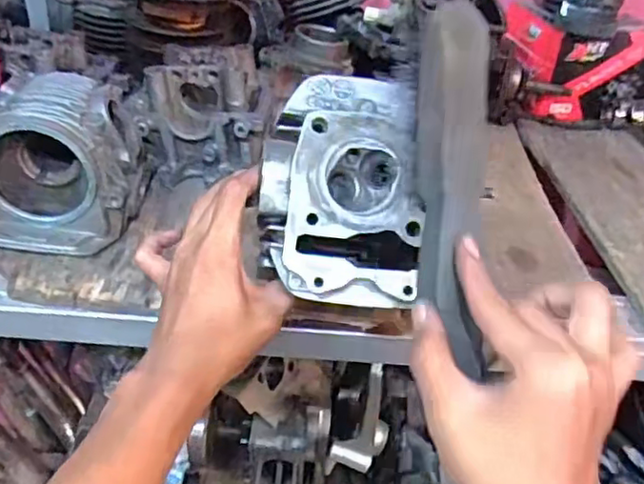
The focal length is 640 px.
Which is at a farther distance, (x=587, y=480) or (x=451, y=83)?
(x=451, y=83)

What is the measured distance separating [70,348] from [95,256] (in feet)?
2.168

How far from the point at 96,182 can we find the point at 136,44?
0.856ft

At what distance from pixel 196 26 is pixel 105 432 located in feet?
1.580

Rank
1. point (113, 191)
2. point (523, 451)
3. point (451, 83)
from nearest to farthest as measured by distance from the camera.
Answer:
point (523, 451)
point (451, 83)
point (113, 191)

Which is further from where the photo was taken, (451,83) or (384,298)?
(384,298)

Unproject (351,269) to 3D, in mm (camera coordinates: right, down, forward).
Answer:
(18, 17, 404)

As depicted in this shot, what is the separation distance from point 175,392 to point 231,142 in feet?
0.949

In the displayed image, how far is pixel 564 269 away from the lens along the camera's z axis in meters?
0.556

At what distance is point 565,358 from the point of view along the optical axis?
10.57 inches

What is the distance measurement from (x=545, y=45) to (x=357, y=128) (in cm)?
51.3

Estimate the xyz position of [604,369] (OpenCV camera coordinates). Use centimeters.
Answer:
(13.3, 6.0, 29.7)

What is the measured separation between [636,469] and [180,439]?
822 millimetres

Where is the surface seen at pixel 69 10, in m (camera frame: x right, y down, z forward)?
(-0.309, -0.283, 0.789)

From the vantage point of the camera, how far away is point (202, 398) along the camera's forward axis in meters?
0.384

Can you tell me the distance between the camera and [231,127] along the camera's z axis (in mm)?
587

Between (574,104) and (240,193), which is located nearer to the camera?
(240,193)

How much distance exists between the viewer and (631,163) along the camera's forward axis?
2.533ft

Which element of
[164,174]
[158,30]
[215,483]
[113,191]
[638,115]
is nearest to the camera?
[113,191]

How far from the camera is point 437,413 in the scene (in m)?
0.293

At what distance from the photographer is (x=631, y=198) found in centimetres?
68.4

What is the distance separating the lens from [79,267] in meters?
0.497

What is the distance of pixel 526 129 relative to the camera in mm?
820
